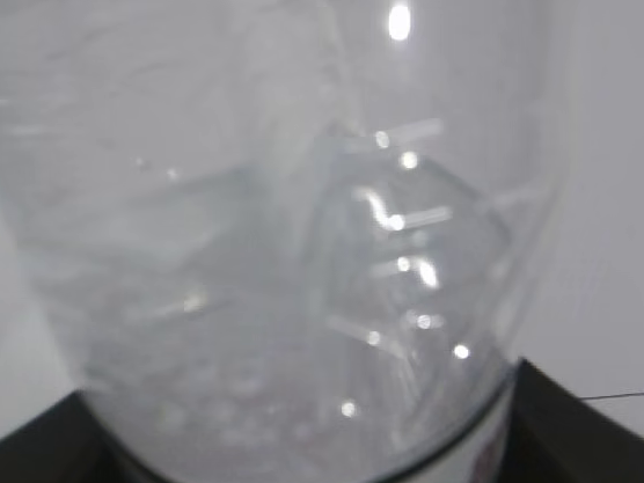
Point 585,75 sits 36.3 cm from the camera.
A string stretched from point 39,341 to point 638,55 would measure 42.2 cm.
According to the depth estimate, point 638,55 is 35.0 cm from the camera.
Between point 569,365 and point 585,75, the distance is 18.2 cm.
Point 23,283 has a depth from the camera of 36.8 cm.
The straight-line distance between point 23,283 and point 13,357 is 4.7 cm.
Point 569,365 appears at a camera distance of 34.8 cm.
